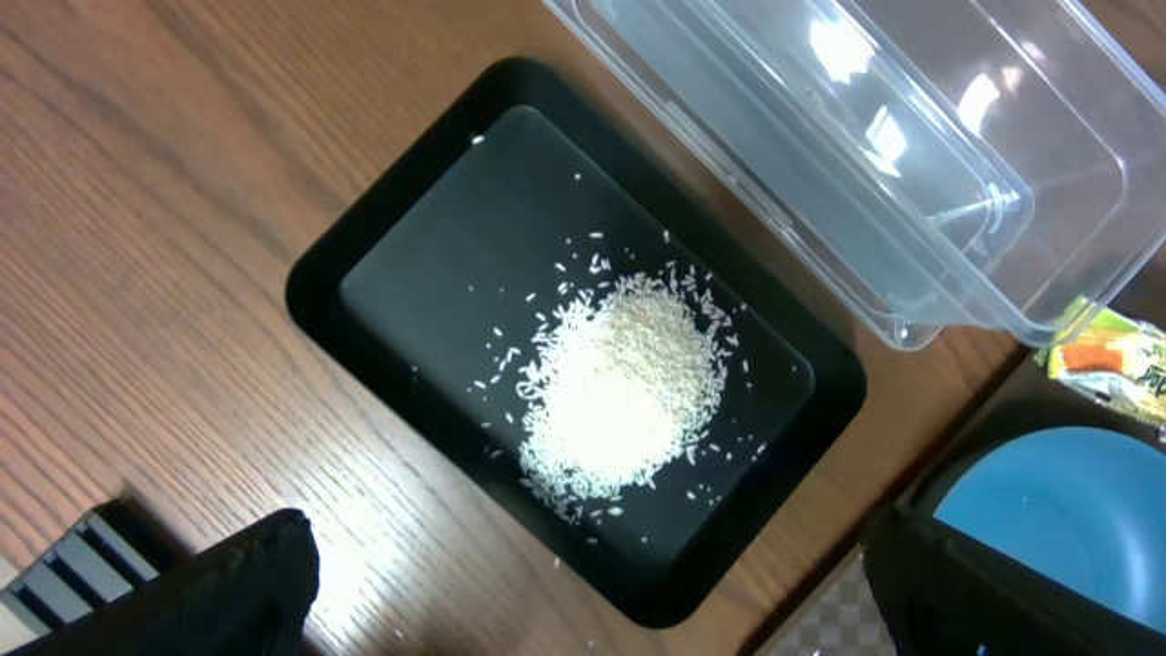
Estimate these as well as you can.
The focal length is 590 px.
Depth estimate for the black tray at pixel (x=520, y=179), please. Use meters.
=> about 0.348 meters
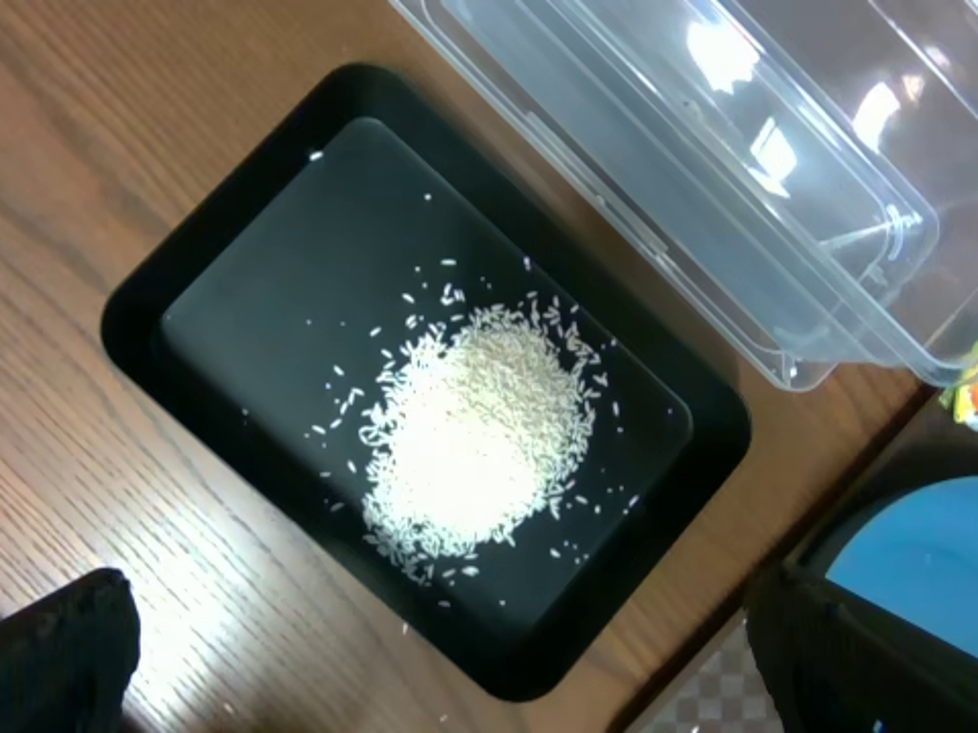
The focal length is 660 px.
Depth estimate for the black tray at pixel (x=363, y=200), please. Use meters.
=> about 0.348 meters
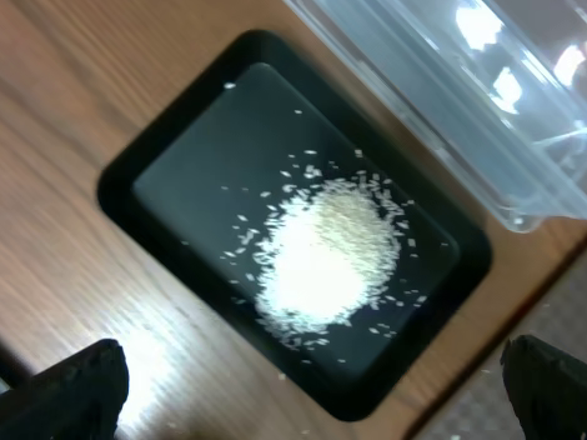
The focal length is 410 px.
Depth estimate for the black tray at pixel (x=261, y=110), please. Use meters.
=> about 0.348 meters
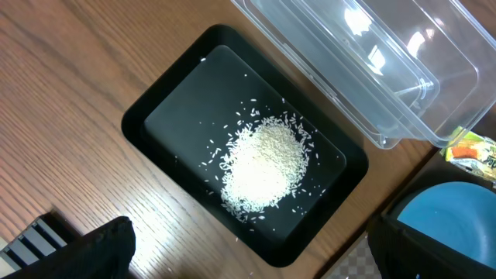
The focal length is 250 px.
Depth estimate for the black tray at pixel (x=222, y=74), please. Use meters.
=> about 0.348 meters
